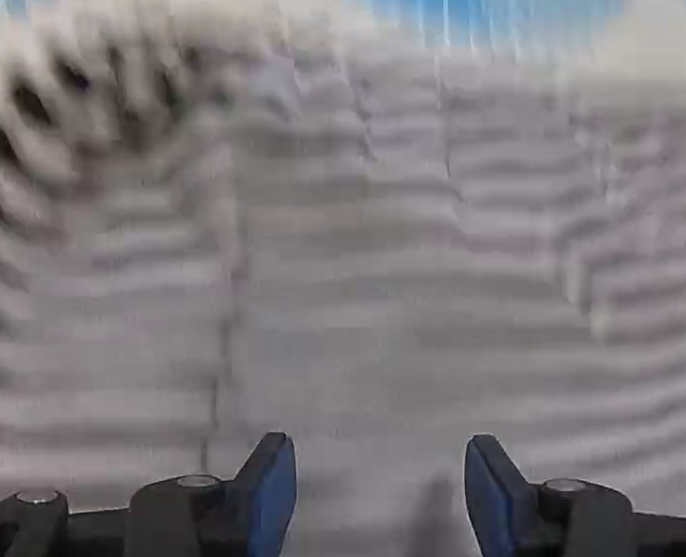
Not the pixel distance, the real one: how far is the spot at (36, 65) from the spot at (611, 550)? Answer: 0.282m
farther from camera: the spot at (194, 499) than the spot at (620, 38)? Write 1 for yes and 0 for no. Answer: 0
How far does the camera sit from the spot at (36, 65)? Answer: 0.276m
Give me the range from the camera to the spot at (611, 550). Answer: 0.081m
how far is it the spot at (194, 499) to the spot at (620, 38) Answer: 0.387m
